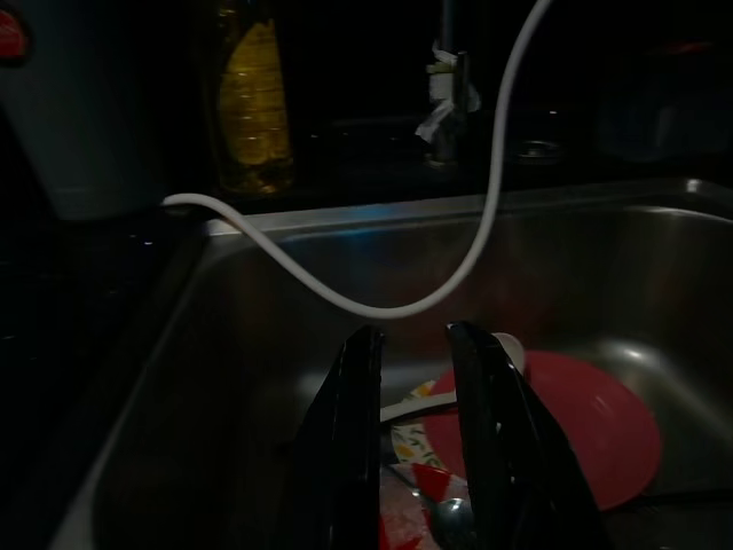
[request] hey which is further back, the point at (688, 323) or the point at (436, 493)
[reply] The point at (688, 323), I'd say.
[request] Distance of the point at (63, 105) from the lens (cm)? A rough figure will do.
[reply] Approximately 36 centimetres.
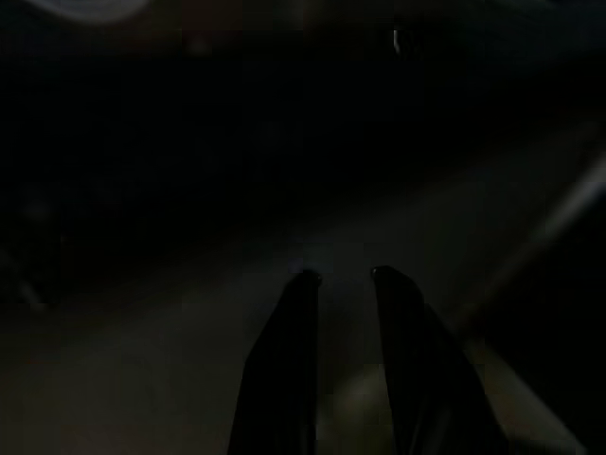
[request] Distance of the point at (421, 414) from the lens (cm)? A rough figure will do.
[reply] Approximately 7 centimetres.
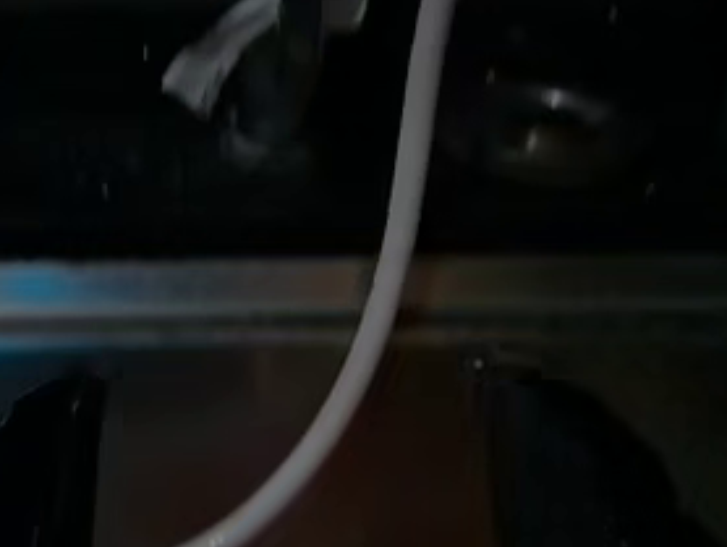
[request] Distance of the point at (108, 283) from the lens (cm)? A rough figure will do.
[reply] Approximately 34 centimetres.
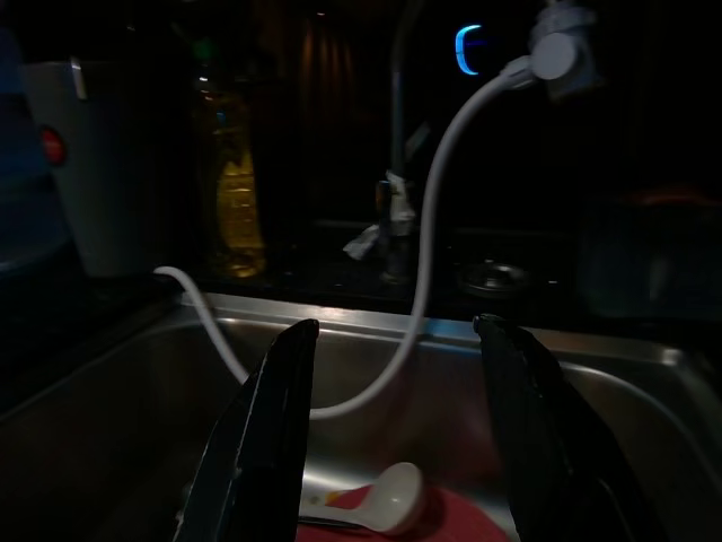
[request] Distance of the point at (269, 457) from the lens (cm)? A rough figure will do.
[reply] Approximately 7 centimetres.
